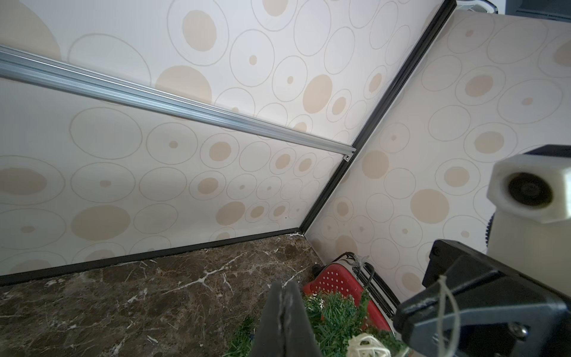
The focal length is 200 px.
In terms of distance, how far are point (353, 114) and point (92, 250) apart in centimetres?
84.9

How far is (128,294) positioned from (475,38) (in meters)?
1.13

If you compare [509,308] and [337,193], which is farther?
[337,193]

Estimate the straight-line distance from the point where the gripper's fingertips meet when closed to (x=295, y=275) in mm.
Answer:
704

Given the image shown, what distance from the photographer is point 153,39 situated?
0.33 metres

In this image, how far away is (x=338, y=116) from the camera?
0.68m

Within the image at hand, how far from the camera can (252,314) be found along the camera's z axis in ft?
1.85

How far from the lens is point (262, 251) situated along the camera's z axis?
0.76m

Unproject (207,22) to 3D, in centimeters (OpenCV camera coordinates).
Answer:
(-13.4, -25.8, 35.3)

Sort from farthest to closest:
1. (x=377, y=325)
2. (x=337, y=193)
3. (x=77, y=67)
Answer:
1. (x=337, y=193)
2. (x=377, y=325)
3. (x=77, y=67)

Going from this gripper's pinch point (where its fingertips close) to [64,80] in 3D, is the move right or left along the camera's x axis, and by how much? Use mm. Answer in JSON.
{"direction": "left", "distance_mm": 312}

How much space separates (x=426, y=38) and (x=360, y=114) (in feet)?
0.96

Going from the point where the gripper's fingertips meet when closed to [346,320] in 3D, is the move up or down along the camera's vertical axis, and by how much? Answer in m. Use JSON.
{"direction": "down", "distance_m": 0.102}

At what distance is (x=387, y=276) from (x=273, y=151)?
1.949ft

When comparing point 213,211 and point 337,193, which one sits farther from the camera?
point 337,193

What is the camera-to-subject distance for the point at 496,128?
1.776ft

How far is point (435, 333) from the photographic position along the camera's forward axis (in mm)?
110

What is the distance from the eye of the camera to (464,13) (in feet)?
1.99

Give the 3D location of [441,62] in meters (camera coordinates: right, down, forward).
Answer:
(0.511, -0.349, 0.642)

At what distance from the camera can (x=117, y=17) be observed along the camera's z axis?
296 mm

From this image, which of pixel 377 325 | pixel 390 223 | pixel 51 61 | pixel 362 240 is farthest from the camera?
pixel 362 240

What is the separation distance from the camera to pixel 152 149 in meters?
0.44

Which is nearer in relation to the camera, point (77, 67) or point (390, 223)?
point (77, 67)

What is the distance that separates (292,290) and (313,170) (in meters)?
0.72

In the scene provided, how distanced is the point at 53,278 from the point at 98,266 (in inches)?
3.03

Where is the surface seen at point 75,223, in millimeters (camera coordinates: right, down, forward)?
(-461, 94, 441)

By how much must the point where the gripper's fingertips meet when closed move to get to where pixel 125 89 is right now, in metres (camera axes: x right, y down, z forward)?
(-0.257, -0.187, 0.229)
